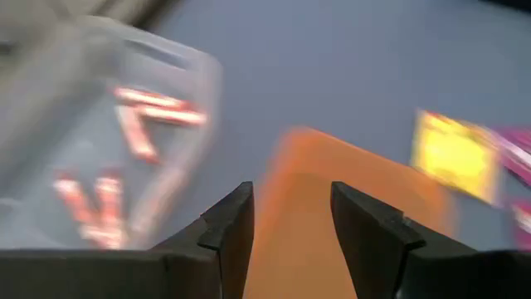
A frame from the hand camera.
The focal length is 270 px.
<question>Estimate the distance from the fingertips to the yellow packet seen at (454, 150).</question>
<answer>around 0.242 m</answer>
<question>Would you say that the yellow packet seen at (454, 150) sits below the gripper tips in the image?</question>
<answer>no</answer>
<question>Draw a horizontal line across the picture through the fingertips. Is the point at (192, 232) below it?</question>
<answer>yes</answer>
